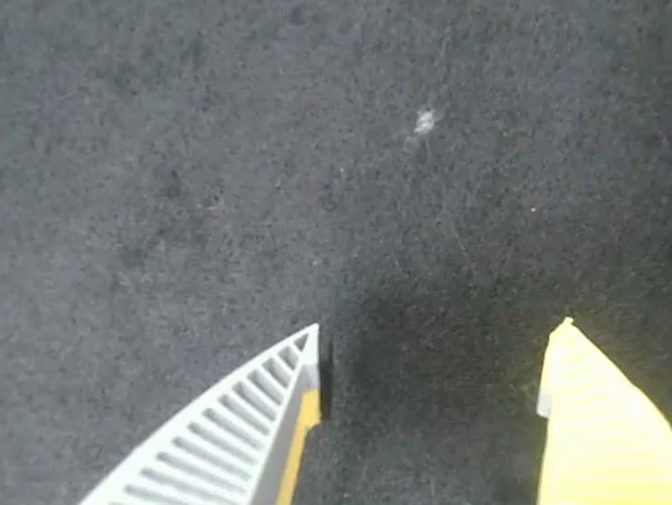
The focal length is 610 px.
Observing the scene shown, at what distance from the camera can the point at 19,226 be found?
143 millimetres

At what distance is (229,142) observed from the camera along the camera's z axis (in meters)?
0.135

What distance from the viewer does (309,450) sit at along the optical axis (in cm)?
14.0

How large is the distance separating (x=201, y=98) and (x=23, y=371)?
0.076 meters

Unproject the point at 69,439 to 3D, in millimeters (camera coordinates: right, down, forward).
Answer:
(-63, 44, 147)

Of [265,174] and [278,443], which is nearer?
[278,443]

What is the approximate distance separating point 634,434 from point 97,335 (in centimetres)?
11.3

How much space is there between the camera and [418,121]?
0.130 m

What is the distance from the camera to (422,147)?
0.429ft

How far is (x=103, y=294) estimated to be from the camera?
0.142m

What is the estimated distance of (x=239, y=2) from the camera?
132 mm

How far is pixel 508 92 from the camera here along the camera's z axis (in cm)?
12.7

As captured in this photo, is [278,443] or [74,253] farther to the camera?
[74,253]

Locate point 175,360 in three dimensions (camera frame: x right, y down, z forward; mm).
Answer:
(-37, 25, 142)

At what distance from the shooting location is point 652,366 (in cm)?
13.0

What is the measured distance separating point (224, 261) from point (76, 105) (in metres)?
0.048

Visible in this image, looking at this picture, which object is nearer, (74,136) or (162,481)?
(162,481)

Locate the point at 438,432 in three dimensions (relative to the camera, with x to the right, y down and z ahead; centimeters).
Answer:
(2.3, 4.0, 13.6)

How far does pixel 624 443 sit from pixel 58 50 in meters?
0.136

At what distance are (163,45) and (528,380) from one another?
0.355ft

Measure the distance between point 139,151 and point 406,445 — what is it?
0.089 meters
